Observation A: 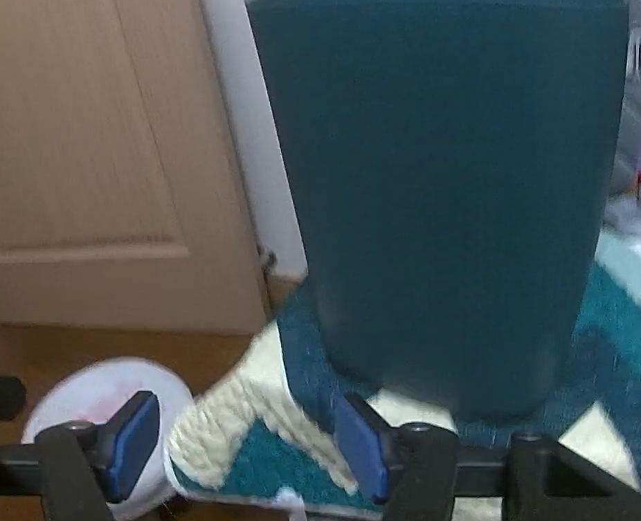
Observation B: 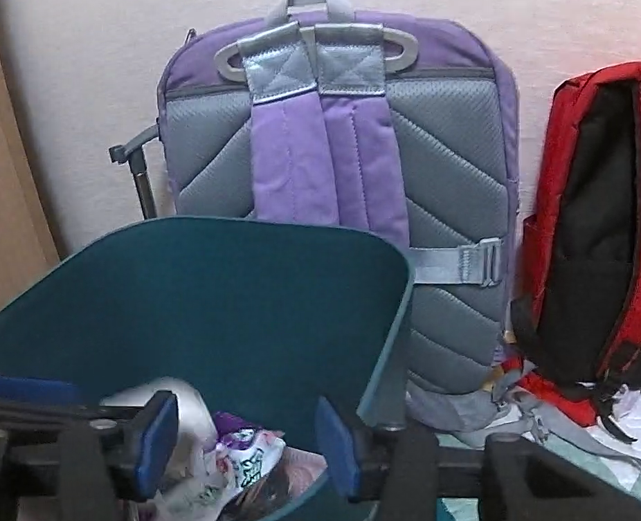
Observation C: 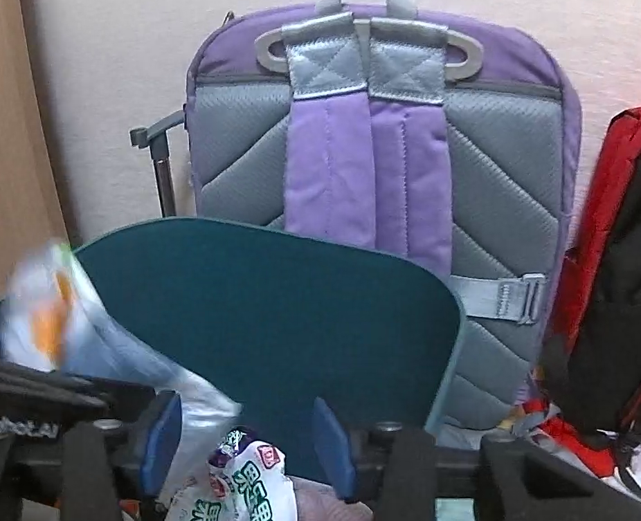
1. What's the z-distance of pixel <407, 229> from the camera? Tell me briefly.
Looking through the camera, pixel <407, 229> is about 353 mm away.
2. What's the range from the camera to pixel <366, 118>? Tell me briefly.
Pixel <366, 118> appears at a camera distance of 328 mm.
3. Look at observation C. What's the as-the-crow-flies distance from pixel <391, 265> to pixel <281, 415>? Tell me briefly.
The direct distance between pixel <391, 265> and pixel <281, 415> works out to 149 mm.
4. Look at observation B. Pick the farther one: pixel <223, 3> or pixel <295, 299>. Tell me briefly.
Out of pixel <223, 3> and pixel <295, 299>, the one further from the camera is pixel <223, 3>.
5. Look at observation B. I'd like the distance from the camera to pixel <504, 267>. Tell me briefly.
The estimated depth of pixel <504, 267> from the camera is 437 mm.
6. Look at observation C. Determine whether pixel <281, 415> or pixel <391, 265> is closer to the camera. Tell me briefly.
In the depth comparison of pixel <281, 415> and pixel <391, 265>, the closer one is pixel <391, 265>.
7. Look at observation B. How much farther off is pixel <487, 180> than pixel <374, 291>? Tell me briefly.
Relative to the camera, pixel <487, 180> is deeper than pixel <374, 291> by 73 mm.
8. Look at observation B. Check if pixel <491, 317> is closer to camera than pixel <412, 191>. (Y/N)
N.
